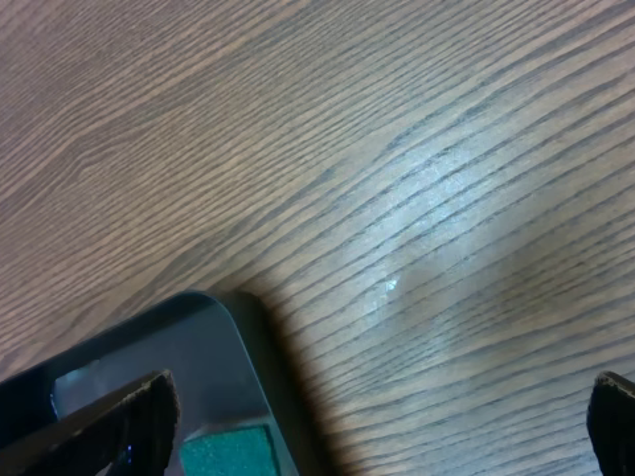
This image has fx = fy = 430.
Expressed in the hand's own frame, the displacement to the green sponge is 85 mm left, 144 mm down and 98 mm forward.
